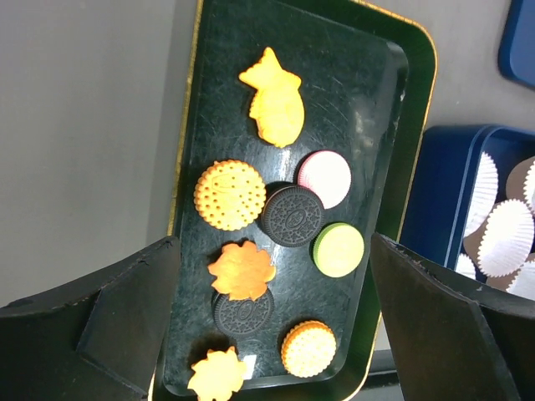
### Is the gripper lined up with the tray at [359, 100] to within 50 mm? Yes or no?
No

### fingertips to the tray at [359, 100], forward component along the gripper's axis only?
Around 14.3 cm to go.

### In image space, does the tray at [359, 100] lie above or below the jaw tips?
The tray at [359, 100] appears above the jaw tips in the image.

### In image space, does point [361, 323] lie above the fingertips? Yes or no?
No.

